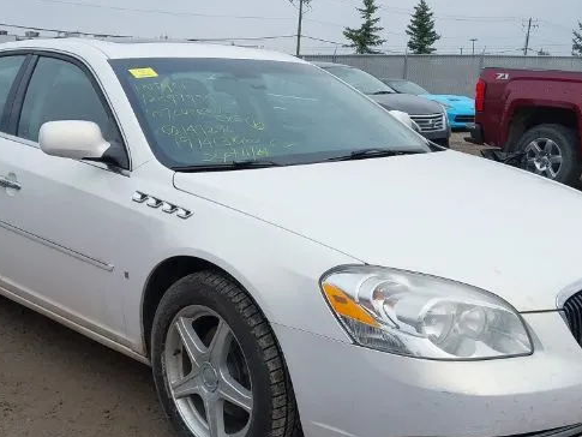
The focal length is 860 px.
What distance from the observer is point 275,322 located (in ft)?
8.98

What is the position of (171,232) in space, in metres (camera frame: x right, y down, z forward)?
(-0.43, 0.05, 3.13)

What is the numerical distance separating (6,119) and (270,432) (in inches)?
91.5

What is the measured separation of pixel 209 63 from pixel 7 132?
1053 mm

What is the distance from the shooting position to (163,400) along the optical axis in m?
3.29

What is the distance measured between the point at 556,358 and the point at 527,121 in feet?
25.2

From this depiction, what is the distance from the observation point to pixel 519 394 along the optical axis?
2.47 metres

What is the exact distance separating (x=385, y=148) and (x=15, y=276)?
6.11 ft

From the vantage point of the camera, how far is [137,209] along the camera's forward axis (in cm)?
330

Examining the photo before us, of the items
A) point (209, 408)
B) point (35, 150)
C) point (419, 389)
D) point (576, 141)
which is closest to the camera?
point (419, 389)

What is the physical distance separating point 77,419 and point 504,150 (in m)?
7.26

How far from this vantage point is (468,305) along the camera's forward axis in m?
2.55

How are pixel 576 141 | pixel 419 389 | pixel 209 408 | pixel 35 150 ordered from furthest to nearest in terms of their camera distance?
1. pixel 576 141
2. pixel 35 150
3. pixel 209 408
4. pixel 419 389

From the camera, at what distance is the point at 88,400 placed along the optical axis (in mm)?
3762

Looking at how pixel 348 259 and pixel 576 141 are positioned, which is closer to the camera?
pixel 348 259

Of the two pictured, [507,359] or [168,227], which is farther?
[168,227]

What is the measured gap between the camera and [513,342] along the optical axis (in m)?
2.54

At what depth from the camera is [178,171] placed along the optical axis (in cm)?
331

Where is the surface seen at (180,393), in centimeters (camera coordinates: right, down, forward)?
(-42, 66, 322)

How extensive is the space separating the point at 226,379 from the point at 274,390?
0.31m

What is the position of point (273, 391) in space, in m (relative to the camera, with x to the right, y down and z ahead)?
(-0.06, 0.56, 2.76)

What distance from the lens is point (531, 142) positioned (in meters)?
9.62

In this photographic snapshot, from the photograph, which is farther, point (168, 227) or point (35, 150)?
point (35, 150)
